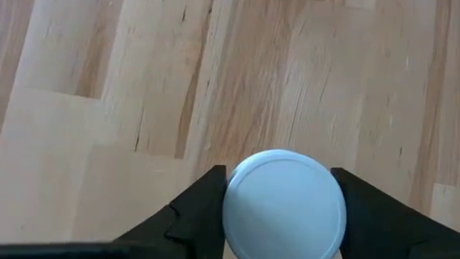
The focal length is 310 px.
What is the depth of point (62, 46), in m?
0.157
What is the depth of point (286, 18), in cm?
16.7
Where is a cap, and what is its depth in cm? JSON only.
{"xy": [284, 214], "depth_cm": 8.7}
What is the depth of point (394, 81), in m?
0.168
